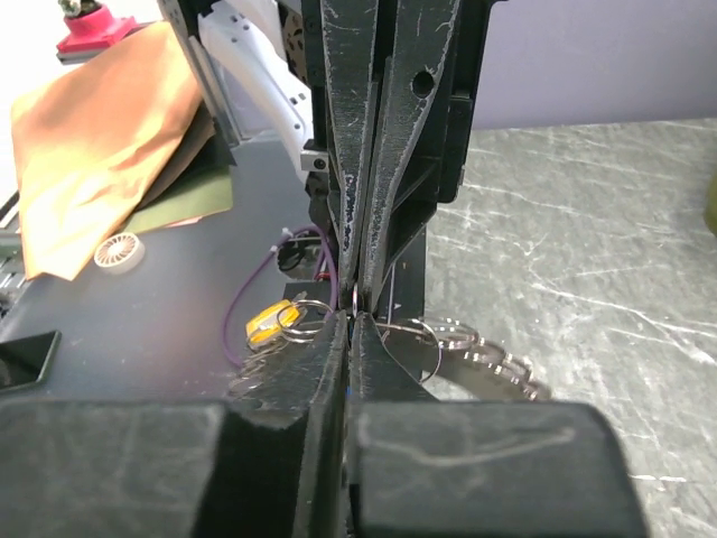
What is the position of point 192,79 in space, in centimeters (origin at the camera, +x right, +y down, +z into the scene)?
(-31.1, -33.5, 78.0)

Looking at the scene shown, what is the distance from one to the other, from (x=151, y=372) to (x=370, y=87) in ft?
1.45

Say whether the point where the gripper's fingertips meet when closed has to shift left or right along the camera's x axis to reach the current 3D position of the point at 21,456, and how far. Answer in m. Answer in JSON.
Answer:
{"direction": "left", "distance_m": 0.020}

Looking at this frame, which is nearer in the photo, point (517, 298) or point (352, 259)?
point (352, 259)

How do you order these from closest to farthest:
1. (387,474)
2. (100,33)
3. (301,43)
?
(387,474), (301,43), (100,33)

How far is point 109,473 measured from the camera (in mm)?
31

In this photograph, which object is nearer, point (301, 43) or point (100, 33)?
point (301, 43)

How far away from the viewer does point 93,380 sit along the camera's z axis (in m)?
0.48

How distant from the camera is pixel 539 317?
462mm

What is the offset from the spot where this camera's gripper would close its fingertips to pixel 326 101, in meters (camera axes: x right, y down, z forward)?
(-0.011, -0.086, 0.031)

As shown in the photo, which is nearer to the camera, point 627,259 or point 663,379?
point 663,379

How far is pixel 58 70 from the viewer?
1.15 m

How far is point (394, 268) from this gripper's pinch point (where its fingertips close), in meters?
0.39

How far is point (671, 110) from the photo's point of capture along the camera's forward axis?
66.6 centimetres

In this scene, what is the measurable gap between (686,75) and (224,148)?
0.70 meters

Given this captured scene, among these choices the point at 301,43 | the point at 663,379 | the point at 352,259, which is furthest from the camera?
the point at 663,379

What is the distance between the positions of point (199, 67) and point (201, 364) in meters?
0.46

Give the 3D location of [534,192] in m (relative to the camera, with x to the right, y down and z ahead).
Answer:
(0.224, -0.100, 0.585)

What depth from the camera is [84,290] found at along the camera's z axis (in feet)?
1.90

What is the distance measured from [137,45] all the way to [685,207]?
92.1cm

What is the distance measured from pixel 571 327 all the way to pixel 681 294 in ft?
0.41

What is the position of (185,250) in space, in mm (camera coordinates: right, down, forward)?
(-248, -23, 602)

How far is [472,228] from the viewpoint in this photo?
0.56 metres

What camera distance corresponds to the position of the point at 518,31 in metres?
0.60

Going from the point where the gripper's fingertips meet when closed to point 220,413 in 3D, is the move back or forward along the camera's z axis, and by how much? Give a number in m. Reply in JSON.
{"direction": "back", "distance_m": 0.111}

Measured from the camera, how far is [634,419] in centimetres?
38.3

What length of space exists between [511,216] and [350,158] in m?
0.45
